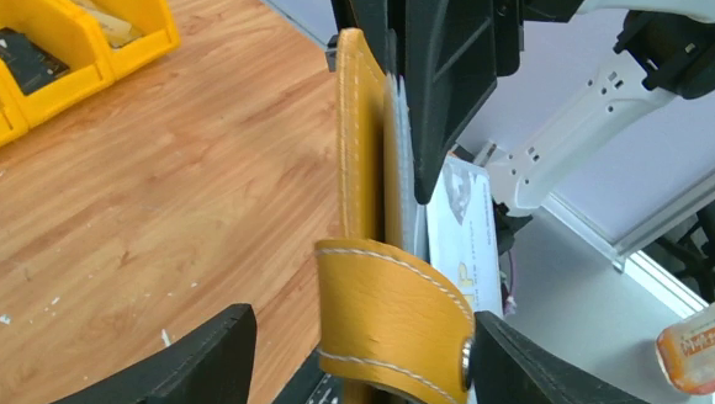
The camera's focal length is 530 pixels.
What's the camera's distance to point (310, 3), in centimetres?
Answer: 96.8 centimetres
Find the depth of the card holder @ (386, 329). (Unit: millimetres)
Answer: 108 millimetres
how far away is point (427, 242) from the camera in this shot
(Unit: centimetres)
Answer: 16.6 centimetres
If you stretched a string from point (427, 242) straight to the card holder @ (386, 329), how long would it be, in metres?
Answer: 0.062 metres
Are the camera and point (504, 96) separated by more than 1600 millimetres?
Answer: Nope
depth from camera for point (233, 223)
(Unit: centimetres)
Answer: 61.0 centimetres
